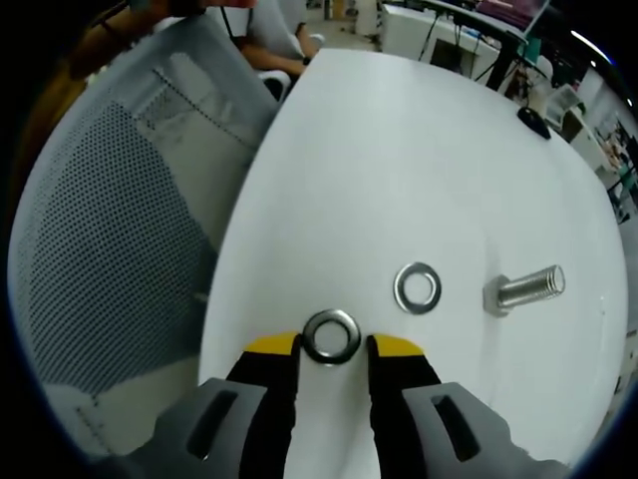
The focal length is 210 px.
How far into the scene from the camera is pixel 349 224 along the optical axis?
15.0 cm

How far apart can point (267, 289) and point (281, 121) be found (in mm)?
171

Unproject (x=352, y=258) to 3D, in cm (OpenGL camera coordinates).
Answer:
(1.7, -1.1, -14.1)

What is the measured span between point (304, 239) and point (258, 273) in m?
0.040

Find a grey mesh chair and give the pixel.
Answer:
[110,229]

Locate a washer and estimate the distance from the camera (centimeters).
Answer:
(331, 337), 12.3 centimeters

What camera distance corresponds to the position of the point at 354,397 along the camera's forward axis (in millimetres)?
108

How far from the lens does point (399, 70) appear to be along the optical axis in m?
0.249

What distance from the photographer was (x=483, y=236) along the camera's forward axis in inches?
5.69

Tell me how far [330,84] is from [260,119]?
11.1cm

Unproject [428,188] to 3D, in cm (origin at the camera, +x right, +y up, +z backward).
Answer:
(8.6, 4.6, -16.1)

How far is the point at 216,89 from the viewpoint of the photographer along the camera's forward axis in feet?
0.465

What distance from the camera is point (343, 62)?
0.839ft

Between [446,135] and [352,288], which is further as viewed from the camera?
[446,135]

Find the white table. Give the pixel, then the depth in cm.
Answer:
[419,160], 17.2 cm

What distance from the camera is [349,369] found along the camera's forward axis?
115mm

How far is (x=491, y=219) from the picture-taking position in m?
0.150

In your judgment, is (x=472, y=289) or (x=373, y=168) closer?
(x=472, y=289)

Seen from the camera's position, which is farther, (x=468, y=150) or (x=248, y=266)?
(x=468, y=150)

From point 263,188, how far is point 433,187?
143 mm
